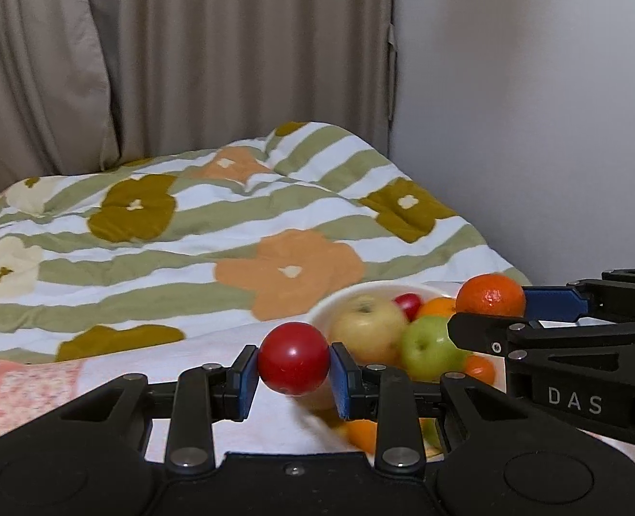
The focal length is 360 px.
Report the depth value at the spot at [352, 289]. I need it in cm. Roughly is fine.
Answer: Roughly 35 centimeters
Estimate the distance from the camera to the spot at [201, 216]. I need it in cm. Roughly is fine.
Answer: Roughly 78 centimeters
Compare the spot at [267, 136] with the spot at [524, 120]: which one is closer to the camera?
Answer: The spot at [524, 120]
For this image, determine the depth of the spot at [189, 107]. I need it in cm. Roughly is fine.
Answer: Roughly 113 centimeters
